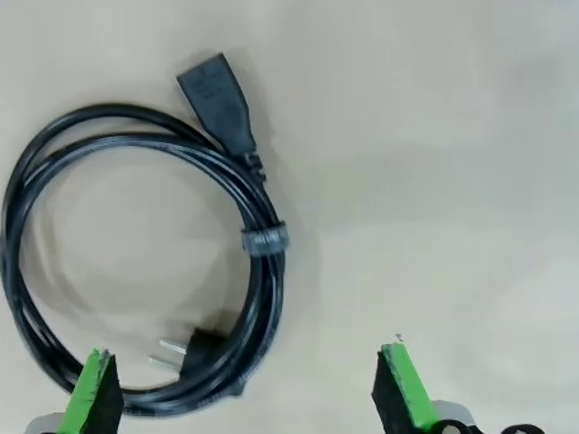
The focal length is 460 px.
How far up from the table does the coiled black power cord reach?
38 millimeters
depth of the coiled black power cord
199 millimeters
